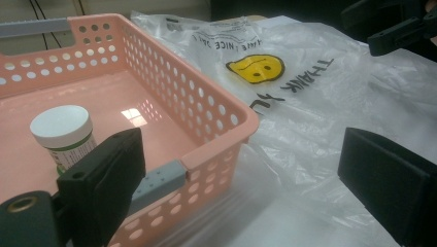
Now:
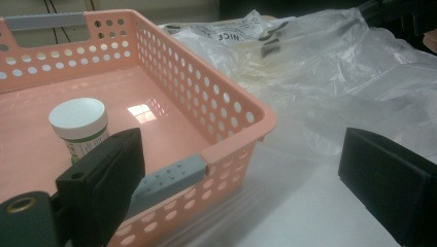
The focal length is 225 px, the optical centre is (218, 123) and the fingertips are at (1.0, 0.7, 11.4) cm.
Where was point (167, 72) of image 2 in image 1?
[154, 76]
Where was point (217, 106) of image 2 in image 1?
[203, 109]
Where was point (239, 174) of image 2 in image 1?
[226, 176]
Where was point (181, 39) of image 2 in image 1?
[167, 42]
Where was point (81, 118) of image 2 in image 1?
[64, 126]
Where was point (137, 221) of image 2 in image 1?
[121, 229]
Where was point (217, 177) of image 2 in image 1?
[203, 181]
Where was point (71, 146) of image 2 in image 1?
[55, 155]
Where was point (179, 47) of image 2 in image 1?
[164, 51]
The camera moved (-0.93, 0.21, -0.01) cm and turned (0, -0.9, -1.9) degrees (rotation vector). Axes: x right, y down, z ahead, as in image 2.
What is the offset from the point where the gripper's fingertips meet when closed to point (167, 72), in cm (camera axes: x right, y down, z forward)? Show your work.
In image 1: (154, 76)
Lens distortion: small
With the camera's turn undone = (154, 76) rotated by (0, 0.9, 1.9) degrees = (159, 74)
Parallax in x = 159 − 167 = -8 px, too small to triangulate
Depth ≈ 27.5 cm
Right of the camera = (x − centre x) × depth / focal length = (167 − 218) × 27.5 / 225 = -6.2 cm
Down from the camera = (y − centre y) × depth / focal length = (72 − 123) × 27.5 / 225 = -6.2 cm
Offset = (right, down, depth) − fingertips = (-6.2, -6.2, 27.5) − (1.0, 0.7, 11.4) = (-7.2, -6.9, 16.1) cm
If I closed now, would that point be between the fingertips? no
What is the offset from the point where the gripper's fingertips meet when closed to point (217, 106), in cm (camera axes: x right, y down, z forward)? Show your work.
In image 1: (203, 109)
Lens distortion: small
With the camera's turn undone = (203, 109) rotated by (0, 0.9, 1.9) degrees = (207, 109)
Parallax in x = 207 − 217 = -10 px
Pixels from centre = 207 − 218 = -11 px
Depth = (focal length × move right − pixels from centre × move ahead) / parallax = (225 × (-0.93) − (-11) × (-0.01)) / (-10) = (-209.25 − 0.11) / (-10) = -209.36 / (-10) = 20.9 cm
Right of the camera = (x − centre x) × depth / focal length = (217 − 218) × 20.9 / 225 = -0.1 cm
Down from the camera = (y − centre y) × depth / focal length = (106 − 123) × 20.9 / 225 = -1.6 cm
Offset = (right, down, depth) − fingertips = (-0.1, -1.6, 20.9) − (1.0, 0.7, 11.4) = (-1.1, -2.3, 9.5) cm
If I closed now, would that point be between the fingertips? no
